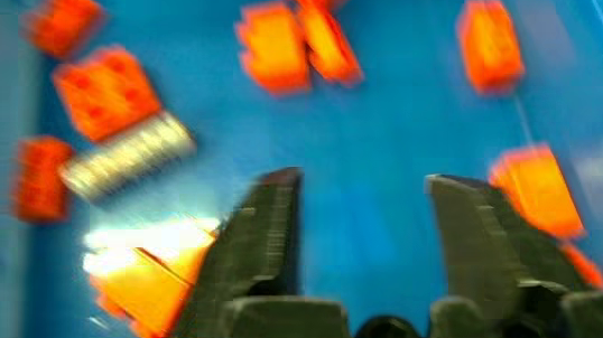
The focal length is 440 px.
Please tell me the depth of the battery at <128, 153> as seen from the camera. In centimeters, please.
18.0 centimeters
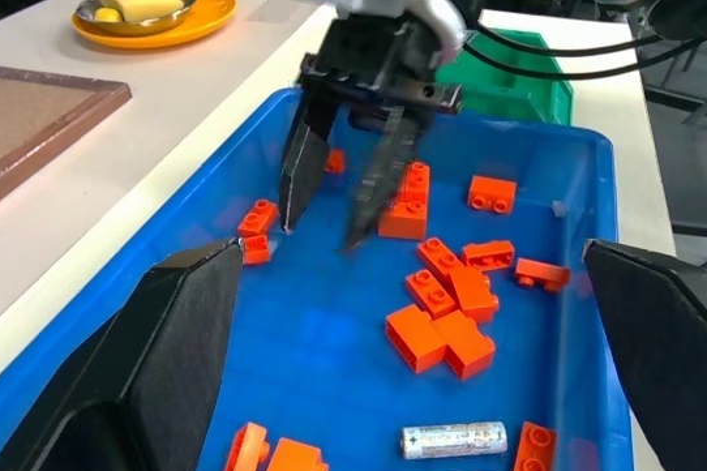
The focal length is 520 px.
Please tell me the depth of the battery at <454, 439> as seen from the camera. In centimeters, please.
22.6 centimeters
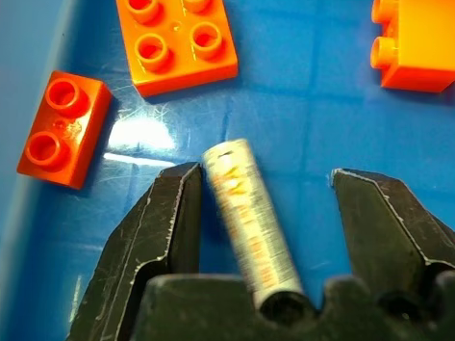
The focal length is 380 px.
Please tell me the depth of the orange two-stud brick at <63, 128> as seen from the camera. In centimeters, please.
10.3 centimeters
